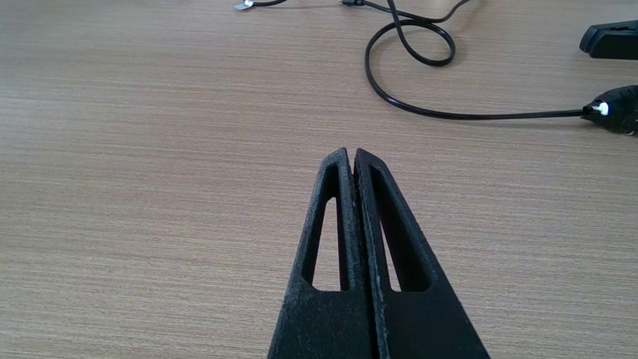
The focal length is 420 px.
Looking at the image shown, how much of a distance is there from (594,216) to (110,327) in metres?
0.26

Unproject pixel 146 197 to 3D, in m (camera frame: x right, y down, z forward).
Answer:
(-0.099, 0.010, 0.238)

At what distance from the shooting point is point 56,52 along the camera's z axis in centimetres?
33.6

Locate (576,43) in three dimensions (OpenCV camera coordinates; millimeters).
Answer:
(219, -117, 358)

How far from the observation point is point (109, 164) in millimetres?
255

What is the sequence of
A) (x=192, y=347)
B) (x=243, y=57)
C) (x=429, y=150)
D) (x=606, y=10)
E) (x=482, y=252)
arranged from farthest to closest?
(x=606, y=10) > (x=243, y=57) > (x=429, y=150) > (x=482, y=252) > (x=192, y=347)

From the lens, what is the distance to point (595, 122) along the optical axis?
0.28 meters

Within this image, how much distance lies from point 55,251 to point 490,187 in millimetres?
241

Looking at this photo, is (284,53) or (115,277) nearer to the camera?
(115,277)

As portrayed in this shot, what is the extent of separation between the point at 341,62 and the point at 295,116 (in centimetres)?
7.4

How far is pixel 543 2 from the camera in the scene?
401 mm

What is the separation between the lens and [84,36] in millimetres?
353

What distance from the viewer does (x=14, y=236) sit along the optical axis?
0.717ft

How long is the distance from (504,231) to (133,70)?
283 mm

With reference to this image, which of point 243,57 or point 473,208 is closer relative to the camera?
point 473,208

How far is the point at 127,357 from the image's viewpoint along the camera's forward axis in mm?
179

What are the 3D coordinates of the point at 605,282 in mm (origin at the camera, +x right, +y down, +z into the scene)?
(142, 51, 208)

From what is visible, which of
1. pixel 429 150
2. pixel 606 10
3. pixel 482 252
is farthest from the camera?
pixel 606 10

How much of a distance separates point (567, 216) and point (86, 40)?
37.8cm

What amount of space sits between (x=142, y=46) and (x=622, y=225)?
1.175ft

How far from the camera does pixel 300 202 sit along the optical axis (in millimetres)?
239

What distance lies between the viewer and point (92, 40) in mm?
348

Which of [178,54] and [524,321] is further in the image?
[178,54]
